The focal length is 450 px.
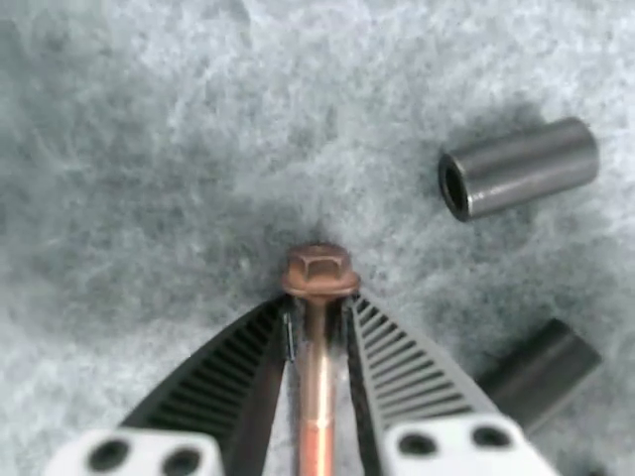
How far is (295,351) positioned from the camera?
11.6 centimetres

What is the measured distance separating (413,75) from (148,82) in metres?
0.06

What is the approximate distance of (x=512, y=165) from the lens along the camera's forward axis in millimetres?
101

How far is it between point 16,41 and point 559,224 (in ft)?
0.46

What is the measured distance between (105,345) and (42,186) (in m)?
0.04

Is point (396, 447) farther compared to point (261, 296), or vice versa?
point (261, 296)

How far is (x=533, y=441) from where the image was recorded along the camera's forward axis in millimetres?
126

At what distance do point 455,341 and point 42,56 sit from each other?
12.5 centimetres

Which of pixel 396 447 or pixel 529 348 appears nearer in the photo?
pixel 396 447

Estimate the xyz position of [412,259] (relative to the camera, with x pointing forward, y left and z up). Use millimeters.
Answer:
(117, -25, -5)

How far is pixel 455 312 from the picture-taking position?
0.12 metres

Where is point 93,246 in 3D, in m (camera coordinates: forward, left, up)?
(0.113, 0.056, -0.002)

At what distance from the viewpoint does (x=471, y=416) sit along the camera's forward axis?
0.245 feet

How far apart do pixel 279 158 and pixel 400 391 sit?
6.1 centimetres

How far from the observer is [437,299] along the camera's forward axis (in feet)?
0.39

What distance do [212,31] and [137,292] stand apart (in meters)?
0.07

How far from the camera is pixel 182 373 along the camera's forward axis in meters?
0.09

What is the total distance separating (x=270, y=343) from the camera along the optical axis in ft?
0.34

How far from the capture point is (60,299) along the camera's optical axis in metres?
0.11

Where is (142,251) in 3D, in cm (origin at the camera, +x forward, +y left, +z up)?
(11.3, 4.4, -0.3)

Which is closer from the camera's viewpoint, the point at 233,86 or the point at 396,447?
the point at 396,447
